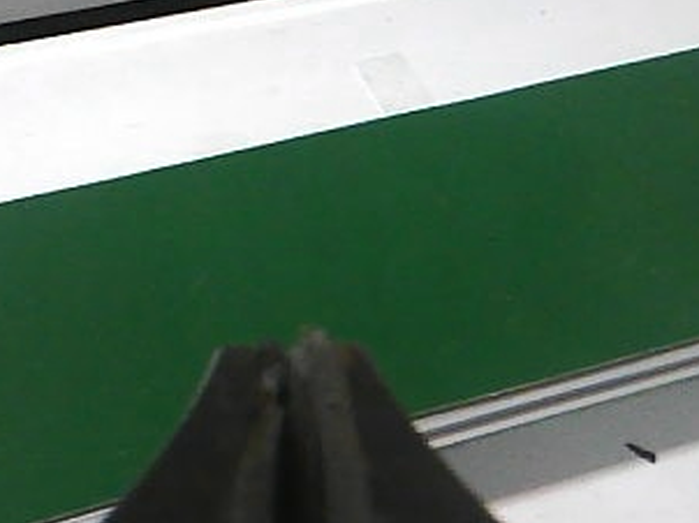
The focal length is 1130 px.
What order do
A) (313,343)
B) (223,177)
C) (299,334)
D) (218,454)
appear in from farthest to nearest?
(223,177) → (299,334) → (313,343) → (218,454)

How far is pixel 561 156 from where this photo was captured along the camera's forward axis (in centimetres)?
48.3

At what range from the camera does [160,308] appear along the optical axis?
0.43m

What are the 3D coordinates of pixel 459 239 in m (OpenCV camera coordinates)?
(0.043, -0.009, 0.451)

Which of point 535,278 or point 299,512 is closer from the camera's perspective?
point 299,512

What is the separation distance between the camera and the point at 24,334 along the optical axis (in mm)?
416

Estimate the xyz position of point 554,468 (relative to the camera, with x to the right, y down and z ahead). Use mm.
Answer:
(80, 81, 465)

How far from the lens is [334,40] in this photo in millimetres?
641

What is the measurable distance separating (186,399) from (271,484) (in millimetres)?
311

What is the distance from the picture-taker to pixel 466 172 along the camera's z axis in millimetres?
477

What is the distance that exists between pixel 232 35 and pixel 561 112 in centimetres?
22.4

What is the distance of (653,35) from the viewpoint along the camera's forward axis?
650 millimetres

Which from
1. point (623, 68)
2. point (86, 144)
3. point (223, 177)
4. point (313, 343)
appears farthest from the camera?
point (86, 144)

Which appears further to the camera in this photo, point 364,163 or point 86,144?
point 86,144

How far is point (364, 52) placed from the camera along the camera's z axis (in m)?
0.63

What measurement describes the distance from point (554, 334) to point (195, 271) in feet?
0.45

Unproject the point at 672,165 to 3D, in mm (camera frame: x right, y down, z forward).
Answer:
(134, -40, 479)

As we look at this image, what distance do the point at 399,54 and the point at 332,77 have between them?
4.3 cm

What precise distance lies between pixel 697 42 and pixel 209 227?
338mm

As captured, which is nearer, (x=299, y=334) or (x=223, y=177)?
(x=299, y=334)

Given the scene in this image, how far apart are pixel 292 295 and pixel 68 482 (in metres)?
0.11

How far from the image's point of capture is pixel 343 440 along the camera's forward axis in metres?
0.10

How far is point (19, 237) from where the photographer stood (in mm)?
448
